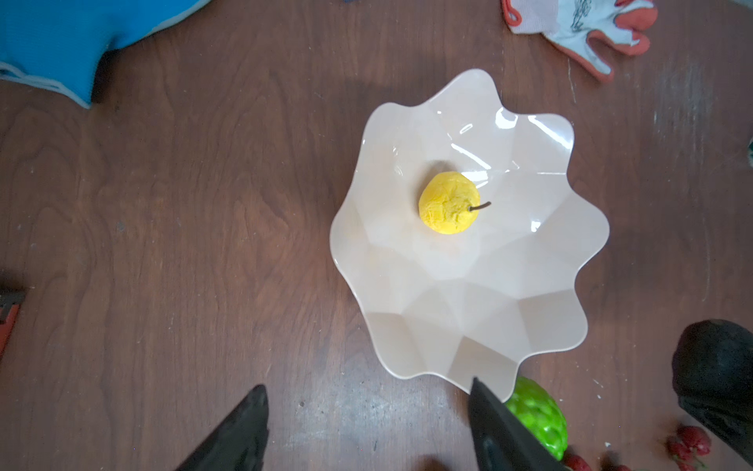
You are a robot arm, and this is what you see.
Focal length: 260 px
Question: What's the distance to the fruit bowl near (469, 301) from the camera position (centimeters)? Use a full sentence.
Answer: The fruit bowl near (469, 301) is at a depth of 27.0 cm.

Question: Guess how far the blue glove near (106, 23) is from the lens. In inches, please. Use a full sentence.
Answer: The blue glove near (106, 23) lies at roughly 8.0 in from the camera.

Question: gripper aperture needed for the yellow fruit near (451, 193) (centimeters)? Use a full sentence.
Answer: The true width of the yellow fruit near (451, 193) is 5.2 cm.

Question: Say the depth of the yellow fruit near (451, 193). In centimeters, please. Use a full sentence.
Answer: The estimated depth of the yellow fruit near (451, 193) from the camera is 23.4 cm.

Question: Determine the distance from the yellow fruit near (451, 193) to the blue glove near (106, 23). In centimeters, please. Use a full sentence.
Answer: The straight-line distance between the yellow fruit near (451, 193) and the blue glove near (106, 23) is 30.0 cm.

